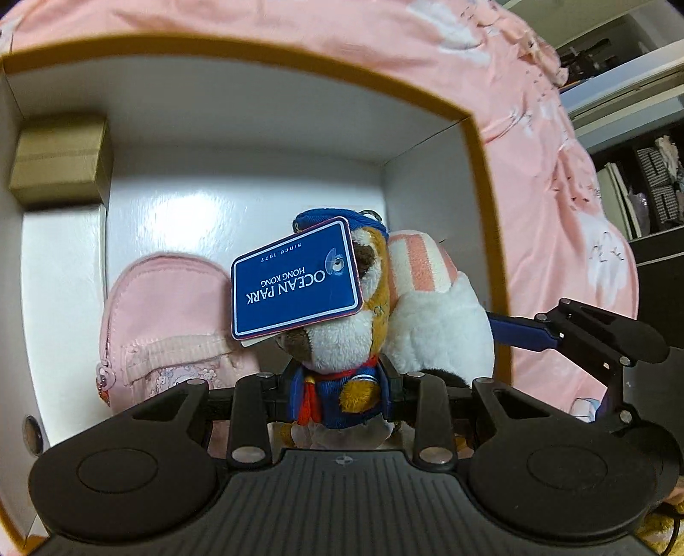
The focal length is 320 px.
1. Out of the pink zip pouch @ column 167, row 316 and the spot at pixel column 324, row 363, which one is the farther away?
The pink zip pouch @ column 167, row 316 sits farther back.
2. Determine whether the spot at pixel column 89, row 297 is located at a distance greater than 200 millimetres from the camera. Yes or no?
No.
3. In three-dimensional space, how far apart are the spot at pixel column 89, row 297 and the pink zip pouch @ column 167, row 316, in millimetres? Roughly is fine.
My estimate is 56 millimetres.
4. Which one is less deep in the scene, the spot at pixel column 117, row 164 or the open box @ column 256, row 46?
That's the open box @ column 256, row 46.
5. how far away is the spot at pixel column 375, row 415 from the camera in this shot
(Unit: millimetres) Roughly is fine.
About 123 millimetres.
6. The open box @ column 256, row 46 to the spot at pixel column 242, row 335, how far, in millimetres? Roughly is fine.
About 131 millimetres.
